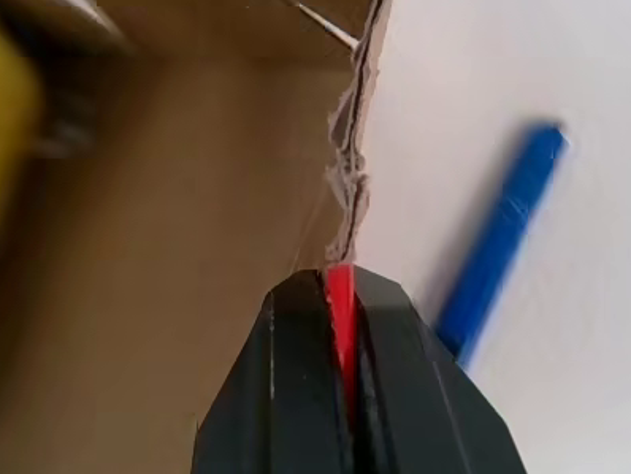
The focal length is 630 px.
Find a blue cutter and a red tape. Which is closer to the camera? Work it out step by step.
Blue cutter: pixel (500, 243), depth: about 21.7 cm
Red tape: pixel (340, 314), depth: about 7.4 cm
Depths: 7.4 < 21.7
Answer: red tape
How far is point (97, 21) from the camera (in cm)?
17.8
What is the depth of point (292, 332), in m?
0.07
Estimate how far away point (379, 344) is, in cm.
6.8
